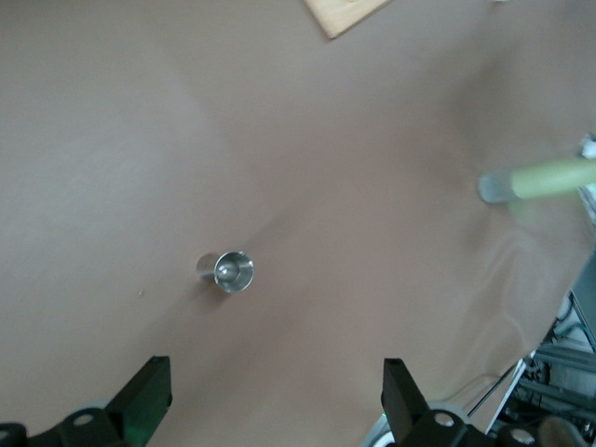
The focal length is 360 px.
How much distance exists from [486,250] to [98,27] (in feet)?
2.77

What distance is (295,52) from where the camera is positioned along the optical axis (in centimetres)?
61.2

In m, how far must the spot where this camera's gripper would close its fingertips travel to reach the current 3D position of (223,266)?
0.34

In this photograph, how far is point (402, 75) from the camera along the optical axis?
0.73 m

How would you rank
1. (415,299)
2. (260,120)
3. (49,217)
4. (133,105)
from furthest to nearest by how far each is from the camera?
(415,299) > (260,120) > (133,105) > (49,217)

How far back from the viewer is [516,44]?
935mm

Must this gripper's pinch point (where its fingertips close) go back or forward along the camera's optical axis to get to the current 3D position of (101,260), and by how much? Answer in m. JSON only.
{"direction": "forward", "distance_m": 0.292}

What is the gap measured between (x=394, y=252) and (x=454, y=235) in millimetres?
180

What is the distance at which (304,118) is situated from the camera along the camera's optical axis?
613 mm

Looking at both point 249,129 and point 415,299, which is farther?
point 415,299

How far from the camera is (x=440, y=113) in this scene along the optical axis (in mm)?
780

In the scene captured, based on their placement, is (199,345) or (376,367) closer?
(199,345)

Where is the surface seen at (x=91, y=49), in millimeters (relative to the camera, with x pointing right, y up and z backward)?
(-272, 231, -464)

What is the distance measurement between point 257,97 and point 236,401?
1.534ft

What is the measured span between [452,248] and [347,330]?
311 millimetres

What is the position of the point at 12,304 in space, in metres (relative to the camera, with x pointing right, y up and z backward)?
(-0.331, -0.088, -0.410)

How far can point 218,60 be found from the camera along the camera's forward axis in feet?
1.79

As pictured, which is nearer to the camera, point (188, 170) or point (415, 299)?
point (188, 170)

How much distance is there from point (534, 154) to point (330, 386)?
80.9 cm

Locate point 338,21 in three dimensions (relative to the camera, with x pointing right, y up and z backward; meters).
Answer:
(0.066, 0.367, -0.639)

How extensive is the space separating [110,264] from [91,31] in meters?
0.30

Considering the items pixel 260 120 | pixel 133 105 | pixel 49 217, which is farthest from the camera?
pixel 260 120

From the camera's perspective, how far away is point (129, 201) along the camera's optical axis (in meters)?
0.48

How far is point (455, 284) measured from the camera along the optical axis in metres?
0.77

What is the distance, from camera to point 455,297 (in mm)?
770

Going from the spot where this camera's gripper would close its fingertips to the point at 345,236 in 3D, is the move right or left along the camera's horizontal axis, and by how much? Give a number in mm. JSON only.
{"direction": "right", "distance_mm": 90}

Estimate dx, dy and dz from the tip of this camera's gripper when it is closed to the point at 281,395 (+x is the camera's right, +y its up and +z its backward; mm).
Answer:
(-20, -201, -400)
